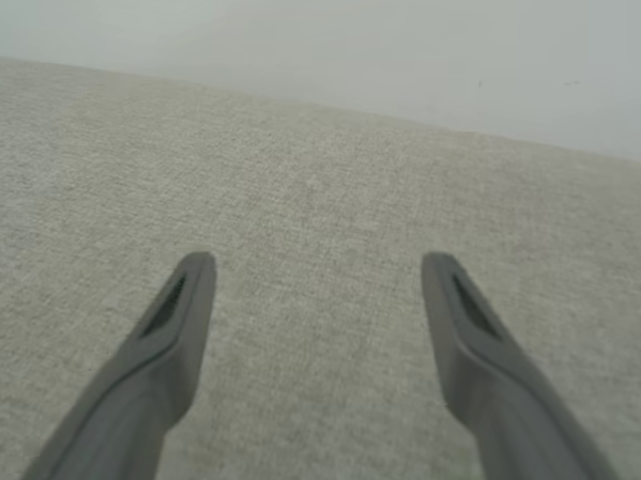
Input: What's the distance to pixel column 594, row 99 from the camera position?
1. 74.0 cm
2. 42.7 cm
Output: 2.
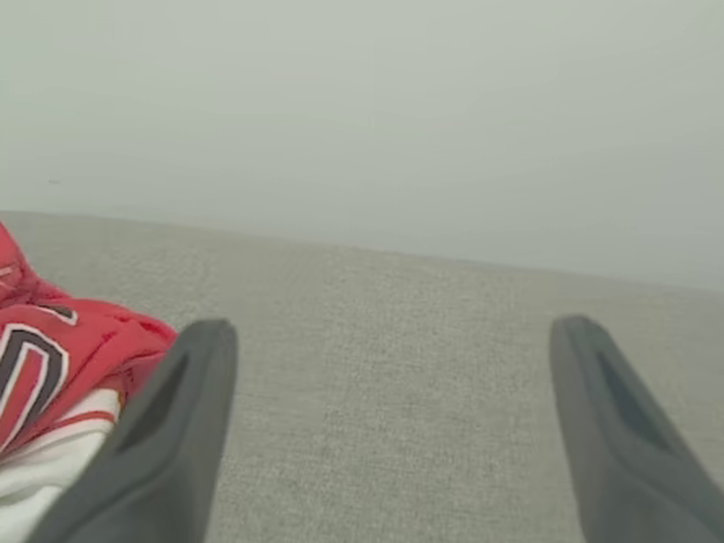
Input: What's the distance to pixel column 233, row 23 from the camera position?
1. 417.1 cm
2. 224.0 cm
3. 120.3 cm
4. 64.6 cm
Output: 4.
